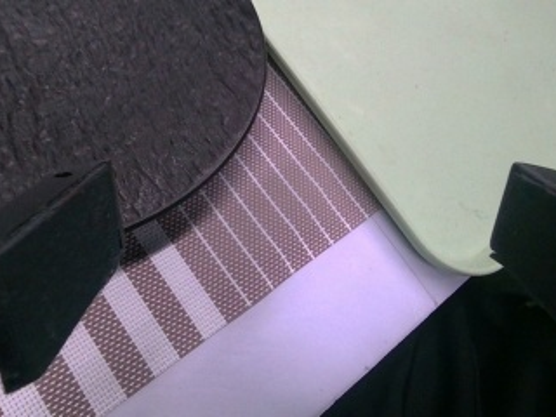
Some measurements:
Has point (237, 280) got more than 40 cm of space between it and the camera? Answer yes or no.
no
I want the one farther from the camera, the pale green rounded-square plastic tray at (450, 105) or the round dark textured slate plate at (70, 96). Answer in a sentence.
The pale green rounded-square plastic tray is the farther one.
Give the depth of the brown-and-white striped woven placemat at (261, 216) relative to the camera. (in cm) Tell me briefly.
17.9 cm.
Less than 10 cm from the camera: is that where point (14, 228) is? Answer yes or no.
yes
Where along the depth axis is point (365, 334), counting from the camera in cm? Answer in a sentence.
I'd estimate 16.9 cm.
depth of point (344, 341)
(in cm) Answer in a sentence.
It's 16.6 cm away.
